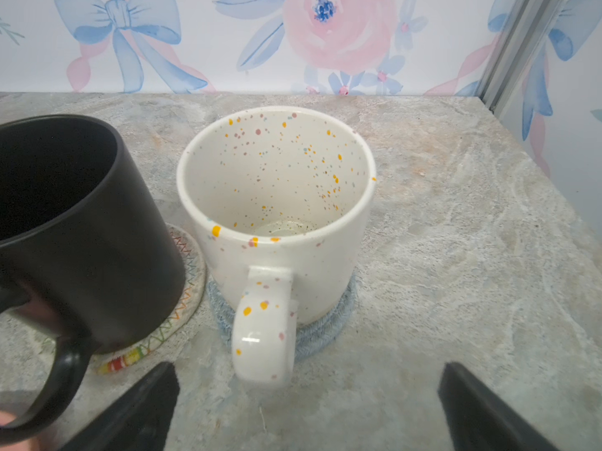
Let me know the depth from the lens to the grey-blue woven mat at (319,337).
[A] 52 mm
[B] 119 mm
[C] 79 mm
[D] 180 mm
[D]
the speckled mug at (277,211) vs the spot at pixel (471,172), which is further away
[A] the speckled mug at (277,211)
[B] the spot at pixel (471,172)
[B]
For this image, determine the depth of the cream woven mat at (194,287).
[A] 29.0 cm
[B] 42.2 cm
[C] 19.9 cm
[C]
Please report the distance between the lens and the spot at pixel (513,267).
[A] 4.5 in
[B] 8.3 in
[B]
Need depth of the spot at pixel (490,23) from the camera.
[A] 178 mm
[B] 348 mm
[B]
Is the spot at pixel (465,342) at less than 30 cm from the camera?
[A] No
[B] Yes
[B]
